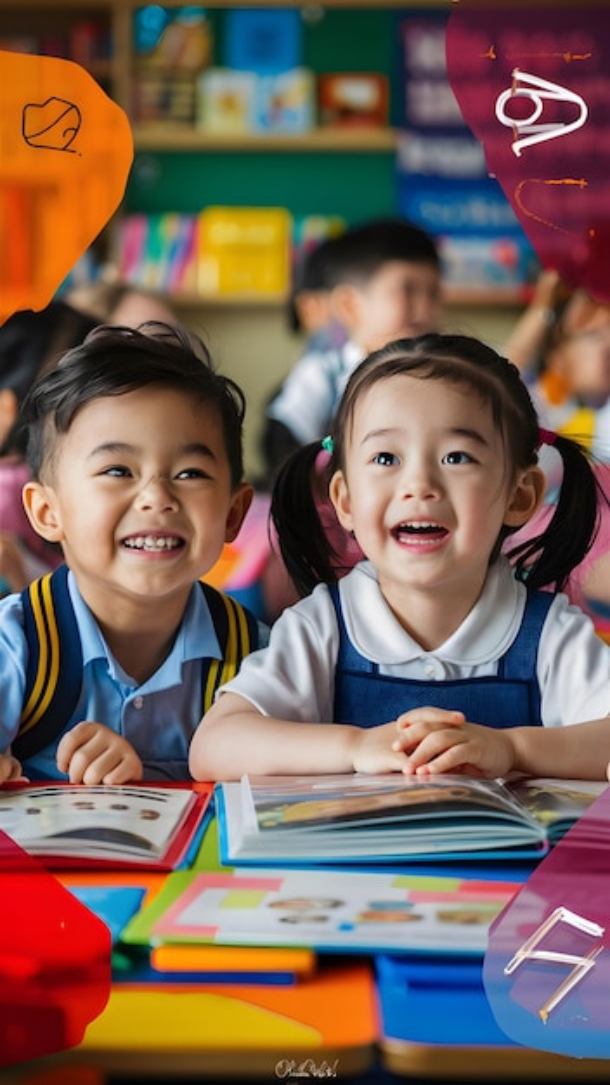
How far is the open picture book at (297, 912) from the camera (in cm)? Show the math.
Edge pixels: (145, 907), (498, 914)
Real size ≈ 19.2 cm
Apparent size = √((498 - 145)² + (914 - 907)²) = 353 px
Focal length ≈ 2310 px
Depth = focal length · real size / apparent size = 2310 · 19.2 / 353 = 125.6 cm
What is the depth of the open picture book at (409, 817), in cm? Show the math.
Edge pixels: (216, 805), (601, 795)
Real size ≈ 22.9 cm
Apparent size = √((601 - 216)² + (805 - 795)²) = 385 px
Depth = focal length · real size / apparent size = 2310 · 22.9 / 385 = 137.4 cm
